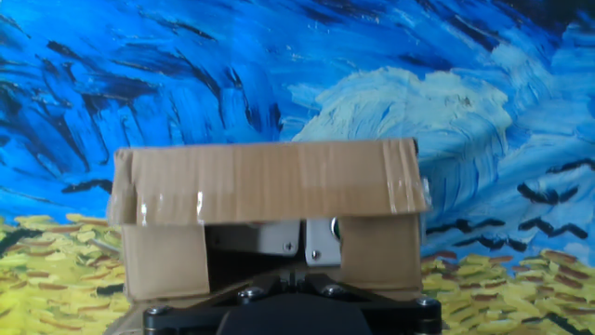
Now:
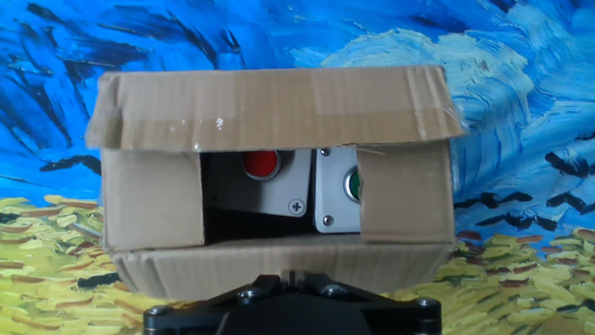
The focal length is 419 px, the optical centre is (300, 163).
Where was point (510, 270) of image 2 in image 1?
[482, 286]
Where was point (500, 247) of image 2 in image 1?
[474, 266]
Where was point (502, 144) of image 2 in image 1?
[480, 174]
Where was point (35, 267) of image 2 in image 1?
[59, 276]
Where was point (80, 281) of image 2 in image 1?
[98, 289]
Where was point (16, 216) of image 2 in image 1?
[41, 232]
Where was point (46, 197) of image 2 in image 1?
[67, 216]
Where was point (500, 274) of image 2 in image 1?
[472, 289]
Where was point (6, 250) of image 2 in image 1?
[33, 261]
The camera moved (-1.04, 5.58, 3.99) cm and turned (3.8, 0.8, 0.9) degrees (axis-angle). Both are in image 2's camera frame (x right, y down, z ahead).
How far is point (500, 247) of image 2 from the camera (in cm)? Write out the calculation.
Match in image 1: (474, 266)
Lens distortion: small
With the camera's turn undone = (474, 266) rotated by (-3.8, -0.8, -0.9) degrees = (472, 293)
Shift in y = 293 - 247 = 46 px
Pixels from centre = 293 - 163 = 130 px
Depth = (focal length * move down - pixels from centre * move ahead) / shift = (419 * 5.58 - 130 * 3.99) / 46 = (2338.02 - 518.7) / 46 = 1819.32 / 46 = 39.6 cm
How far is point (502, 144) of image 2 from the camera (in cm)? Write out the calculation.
Match in image 1: (480, 174)
Lens distortion: small
With the camera's turn undone = (480, 174) rotated by (-3.8, -0.8, -0.9) degrees = (474, 199)
Shift in y = 199 - 144 = 55 px
Pixels from centre = 199 - 163 = 36 px
Depth = (focal length * move down - pixels from centre * move ahead) / shift = (419 * 5.58 - 36 * 3.99) / 55 = (2338.02 - 143.64) / 55 = 2194.38 / 55 = 39.9 cm
